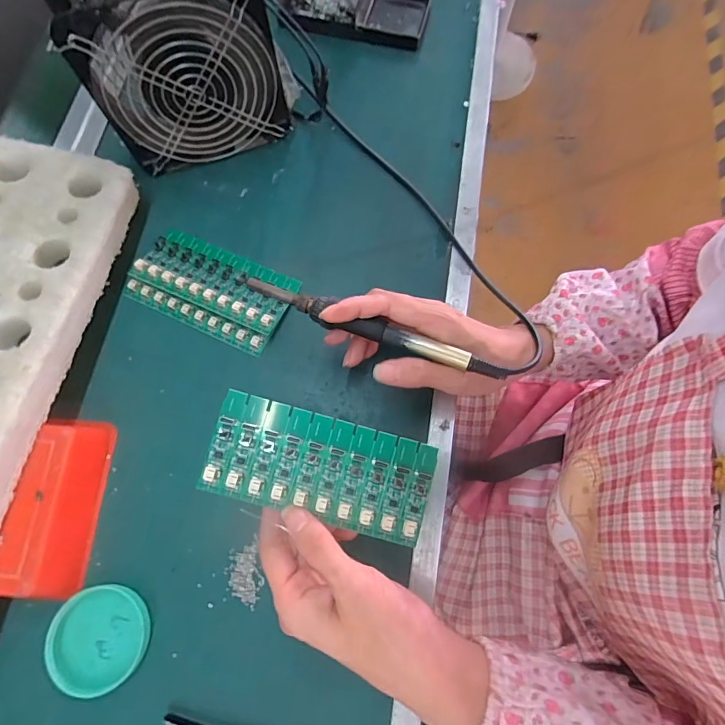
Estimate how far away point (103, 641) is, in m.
0.300
